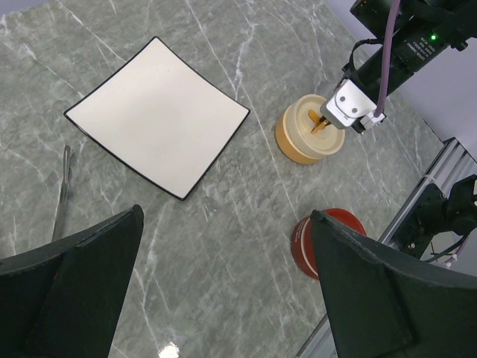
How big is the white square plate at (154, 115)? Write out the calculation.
True size ≈ 21.4 cm
Opposite edges: (110, 76), (214, 159)
Size in the image = sqrt((214 - 110)^2 + (159 - 76)^2) = 133 px
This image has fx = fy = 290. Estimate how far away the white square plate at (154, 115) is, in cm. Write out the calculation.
Distance from the camera = focal length * true size / size in the image = 290 * 21.4 / 133 = 46.7 cm
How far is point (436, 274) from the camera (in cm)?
7.3
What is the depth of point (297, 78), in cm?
63.0
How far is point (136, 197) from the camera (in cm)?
43.9
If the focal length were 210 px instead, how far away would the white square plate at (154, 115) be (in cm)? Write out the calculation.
Distance from the camera = focal length * true size / size in the image = 210 * 21.4 / 133 = 33.8 cm
